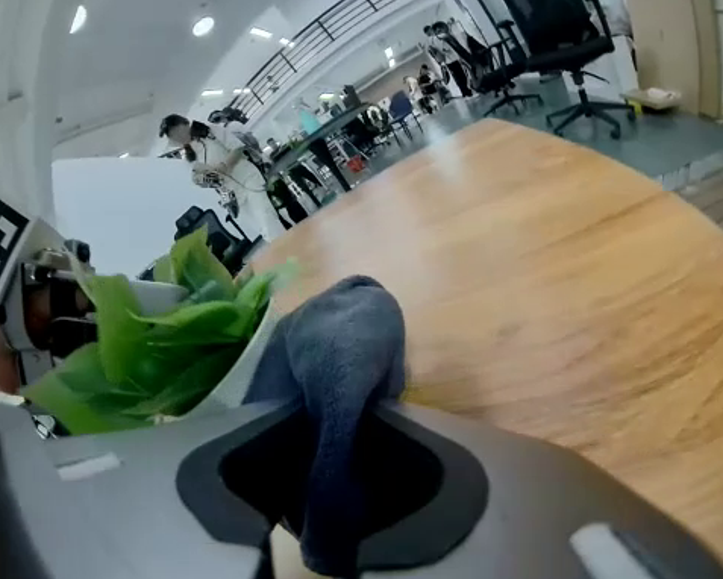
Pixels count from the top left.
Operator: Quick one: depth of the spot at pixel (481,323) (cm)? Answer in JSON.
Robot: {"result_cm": 15.8}
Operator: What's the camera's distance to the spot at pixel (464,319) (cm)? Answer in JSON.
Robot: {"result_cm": 16.9}
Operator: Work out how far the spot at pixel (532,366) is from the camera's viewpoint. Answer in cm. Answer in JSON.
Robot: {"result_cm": 11.6}
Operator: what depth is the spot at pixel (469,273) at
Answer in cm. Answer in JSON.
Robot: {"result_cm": 20.0}
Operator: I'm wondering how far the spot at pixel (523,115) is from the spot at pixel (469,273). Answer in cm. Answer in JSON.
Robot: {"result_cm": 261.8}
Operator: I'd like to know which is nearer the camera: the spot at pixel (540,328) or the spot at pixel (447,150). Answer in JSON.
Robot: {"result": "spot at pixel (540,328)"}
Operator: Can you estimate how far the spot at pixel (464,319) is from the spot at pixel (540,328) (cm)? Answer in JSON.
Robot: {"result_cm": 5.5}
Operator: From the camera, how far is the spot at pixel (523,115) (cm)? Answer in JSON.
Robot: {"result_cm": 162.1}
